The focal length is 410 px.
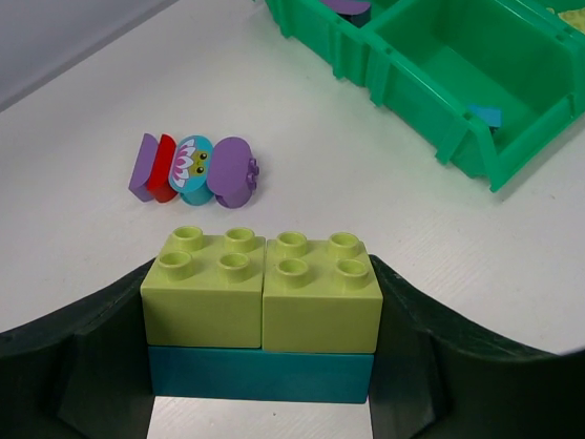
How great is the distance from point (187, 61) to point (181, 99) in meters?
0.055

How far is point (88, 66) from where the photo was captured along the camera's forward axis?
49.8 cm

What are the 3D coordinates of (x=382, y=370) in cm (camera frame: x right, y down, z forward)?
(2.3, 3.9, 10.6)

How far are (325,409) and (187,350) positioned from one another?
0.830 feet

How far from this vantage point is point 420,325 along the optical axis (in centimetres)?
8.5

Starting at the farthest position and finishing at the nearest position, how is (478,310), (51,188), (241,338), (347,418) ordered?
(51,188), (478,310), (347,418), (241,338)

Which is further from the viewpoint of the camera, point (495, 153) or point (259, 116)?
point (259, 116)

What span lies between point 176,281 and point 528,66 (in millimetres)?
400

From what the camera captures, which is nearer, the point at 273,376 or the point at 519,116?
the point at 273,376

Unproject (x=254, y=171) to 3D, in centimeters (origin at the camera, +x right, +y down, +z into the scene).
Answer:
(-3.7, -4.7, 40.1)

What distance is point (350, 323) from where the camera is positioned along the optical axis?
0.108 m

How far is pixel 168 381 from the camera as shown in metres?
0.117

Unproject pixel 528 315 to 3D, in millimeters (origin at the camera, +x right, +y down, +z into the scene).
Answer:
(193, 79, 341)

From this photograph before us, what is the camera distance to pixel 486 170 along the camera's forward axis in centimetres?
34.4

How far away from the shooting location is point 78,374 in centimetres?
7.7

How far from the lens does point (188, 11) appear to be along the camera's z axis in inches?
20.32

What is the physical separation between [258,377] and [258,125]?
35.4 centimetres

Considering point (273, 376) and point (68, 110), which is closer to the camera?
point (273, 376)

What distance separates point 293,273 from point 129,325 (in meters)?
0.044

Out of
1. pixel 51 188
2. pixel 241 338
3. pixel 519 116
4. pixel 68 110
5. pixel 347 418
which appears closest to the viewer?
pixel 241 338

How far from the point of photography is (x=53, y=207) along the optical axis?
426 millimetres

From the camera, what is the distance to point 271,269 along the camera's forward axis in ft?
0.371

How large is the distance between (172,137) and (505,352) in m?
0.427
